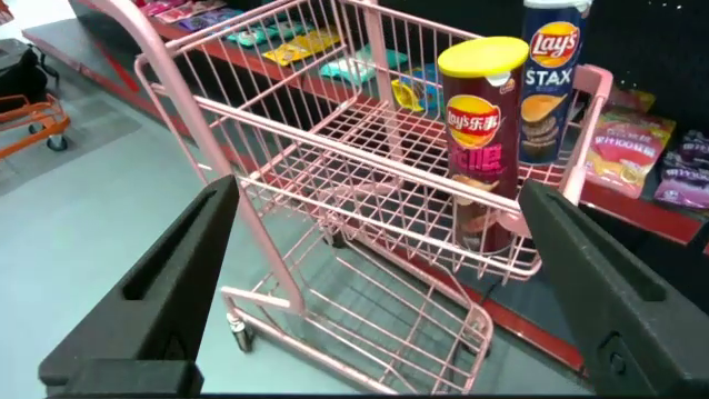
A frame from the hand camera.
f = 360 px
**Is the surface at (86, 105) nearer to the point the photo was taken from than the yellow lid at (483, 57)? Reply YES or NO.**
NO.

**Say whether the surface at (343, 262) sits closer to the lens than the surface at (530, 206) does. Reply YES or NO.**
NO.

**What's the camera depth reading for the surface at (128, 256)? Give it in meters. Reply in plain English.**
It's 1.25 meters away.

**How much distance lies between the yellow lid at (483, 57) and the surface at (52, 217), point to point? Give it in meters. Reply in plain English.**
About 1.70 meters.

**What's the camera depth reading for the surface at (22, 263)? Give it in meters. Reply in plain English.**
I'd say 1.25 meters.

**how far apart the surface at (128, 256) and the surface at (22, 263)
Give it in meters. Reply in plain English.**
I get 0.37 meters.

